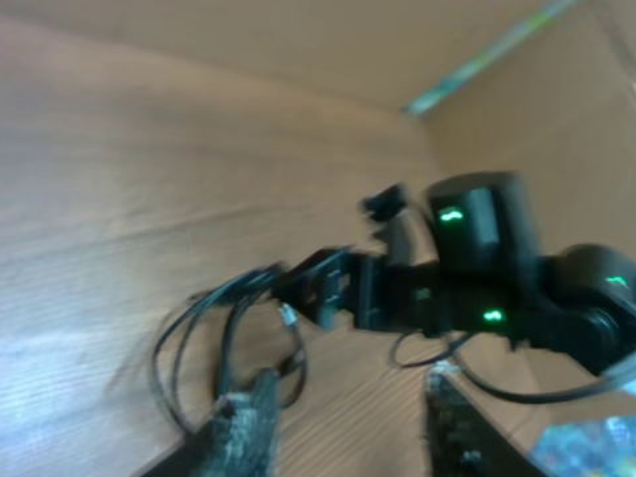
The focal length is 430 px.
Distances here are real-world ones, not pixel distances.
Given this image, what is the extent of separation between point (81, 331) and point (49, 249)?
3.40 inches

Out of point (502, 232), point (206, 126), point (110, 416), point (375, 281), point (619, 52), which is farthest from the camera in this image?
point (619, 52)

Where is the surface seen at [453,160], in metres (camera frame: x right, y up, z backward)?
(0.343, 0.195, -1.058)

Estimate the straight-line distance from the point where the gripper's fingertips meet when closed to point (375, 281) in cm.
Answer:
26.7

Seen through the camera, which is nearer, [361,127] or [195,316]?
[195,316]

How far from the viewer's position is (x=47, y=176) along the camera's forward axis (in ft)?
1.52

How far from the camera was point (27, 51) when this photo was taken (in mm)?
510

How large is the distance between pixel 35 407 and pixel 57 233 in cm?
16.2

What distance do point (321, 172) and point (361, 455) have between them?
0.45 metres

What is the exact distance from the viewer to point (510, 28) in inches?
34.67

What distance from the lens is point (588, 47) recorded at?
827 mm

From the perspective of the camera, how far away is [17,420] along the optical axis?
0.37 metres

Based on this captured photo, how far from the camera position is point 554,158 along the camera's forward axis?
888mm

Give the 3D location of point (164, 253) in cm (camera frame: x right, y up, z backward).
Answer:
(-17.4, -1.7, -51.1)

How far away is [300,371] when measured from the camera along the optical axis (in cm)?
55.9

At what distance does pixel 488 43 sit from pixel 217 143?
0.65 meters

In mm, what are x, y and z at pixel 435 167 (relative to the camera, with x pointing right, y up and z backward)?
(294, 177, -1054)

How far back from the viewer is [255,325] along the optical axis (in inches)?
21.50

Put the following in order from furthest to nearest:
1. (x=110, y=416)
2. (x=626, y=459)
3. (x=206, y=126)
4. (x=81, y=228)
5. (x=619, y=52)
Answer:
(x=626, y=459) > (x=619, y=52) > (x=206, y=126) > (x=81, y=228) > (x=110, y=416)

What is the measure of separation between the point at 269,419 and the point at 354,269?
0.901 ft

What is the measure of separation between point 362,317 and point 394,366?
1.194 feet

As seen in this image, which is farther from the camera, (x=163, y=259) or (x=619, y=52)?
(x=619, y=52)

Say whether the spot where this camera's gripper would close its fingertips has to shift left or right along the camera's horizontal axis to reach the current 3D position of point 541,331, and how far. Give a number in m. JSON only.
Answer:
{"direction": "right", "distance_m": 0.146}

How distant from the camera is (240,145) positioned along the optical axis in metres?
0.66

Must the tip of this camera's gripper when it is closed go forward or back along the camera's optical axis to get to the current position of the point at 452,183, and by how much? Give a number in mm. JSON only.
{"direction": "forward", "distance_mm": 220}

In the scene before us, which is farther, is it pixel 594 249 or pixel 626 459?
pixel 626 459

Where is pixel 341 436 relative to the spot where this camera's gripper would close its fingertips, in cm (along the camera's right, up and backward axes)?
(2.3, -22.3, -46.2)
